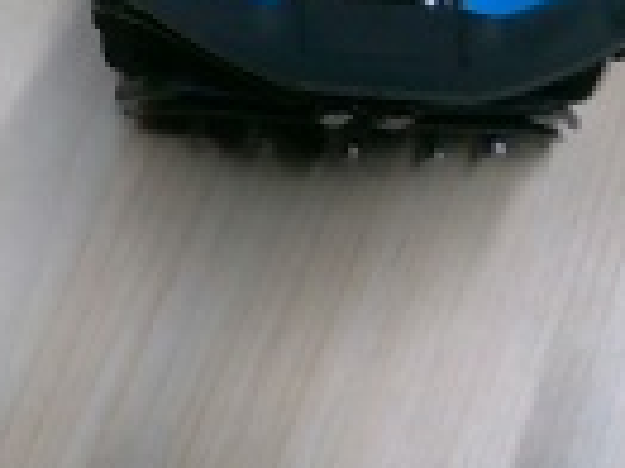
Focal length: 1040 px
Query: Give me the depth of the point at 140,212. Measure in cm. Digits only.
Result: 13.6
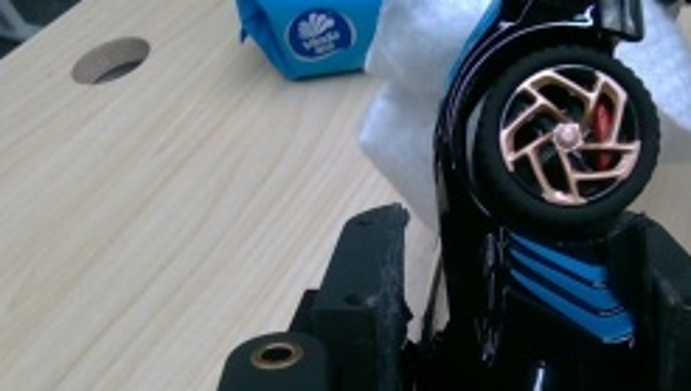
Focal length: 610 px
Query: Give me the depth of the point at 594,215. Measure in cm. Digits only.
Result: 7.5
